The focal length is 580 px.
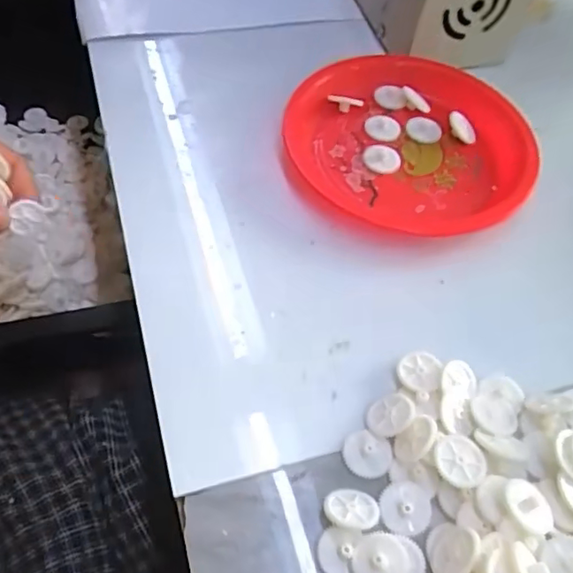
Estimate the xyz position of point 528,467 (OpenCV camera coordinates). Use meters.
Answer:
(0.105, 0.078, 0.251)

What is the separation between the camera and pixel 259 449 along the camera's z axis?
259 millimetres

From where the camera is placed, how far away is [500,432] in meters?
0.260

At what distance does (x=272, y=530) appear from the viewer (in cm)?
23.9

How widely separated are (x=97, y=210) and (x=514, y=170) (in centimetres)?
36.8

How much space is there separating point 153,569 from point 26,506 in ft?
0.261

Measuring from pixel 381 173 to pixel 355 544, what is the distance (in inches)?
8.31

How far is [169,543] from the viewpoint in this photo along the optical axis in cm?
31.4

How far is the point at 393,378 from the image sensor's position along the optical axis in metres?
0.277

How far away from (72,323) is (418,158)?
0.824 feet

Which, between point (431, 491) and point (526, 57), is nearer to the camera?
point (431, 491)

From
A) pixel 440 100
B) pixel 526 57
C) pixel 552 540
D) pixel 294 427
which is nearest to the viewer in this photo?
pixel 552 540

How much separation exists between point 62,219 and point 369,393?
1.170 ft

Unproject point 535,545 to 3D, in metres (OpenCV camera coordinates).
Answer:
(0.097, 0.101, 0.226)

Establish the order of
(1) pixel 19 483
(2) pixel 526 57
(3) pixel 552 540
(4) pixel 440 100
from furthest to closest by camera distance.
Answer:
(2) pixel 526 57, (4) pixel 440 100, (1) pixel 19 483, (3) pixel 552 540

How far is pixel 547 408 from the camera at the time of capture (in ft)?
0.869

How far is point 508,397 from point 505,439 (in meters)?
0.023

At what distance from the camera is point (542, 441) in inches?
10.31

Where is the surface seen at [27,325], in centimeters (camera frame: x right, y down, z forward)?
(-17.2, 2.6, 38.7)

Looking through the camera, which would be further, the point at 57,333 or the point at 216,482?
the point at 57,333

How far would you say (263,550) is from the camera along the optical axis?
23.4 centimetres

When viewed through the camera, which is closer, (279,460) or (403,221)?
(279,460)

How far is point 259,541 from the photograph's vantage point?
0.236 metres
